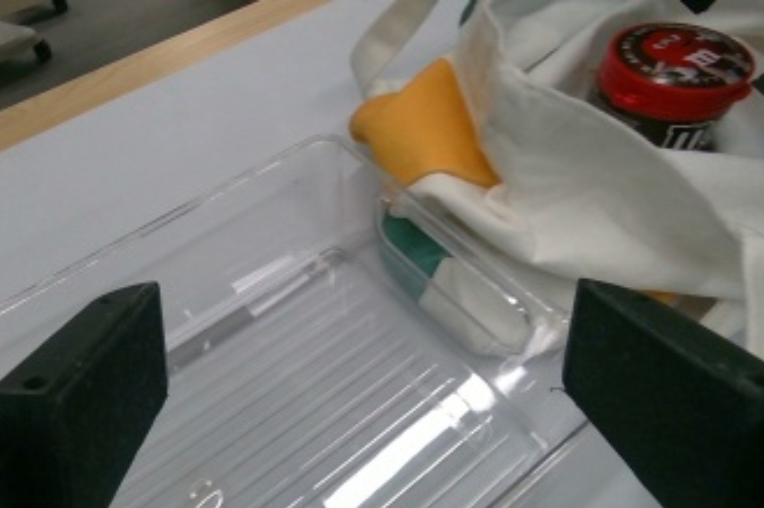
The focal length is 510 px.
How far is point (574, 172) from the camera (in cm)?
20.2
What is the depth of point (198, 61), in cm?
46.1
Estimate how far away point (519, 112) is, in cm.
19.1
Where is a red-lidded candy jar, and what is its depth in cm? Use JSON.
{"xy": [674, 75], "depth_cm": 23.5}
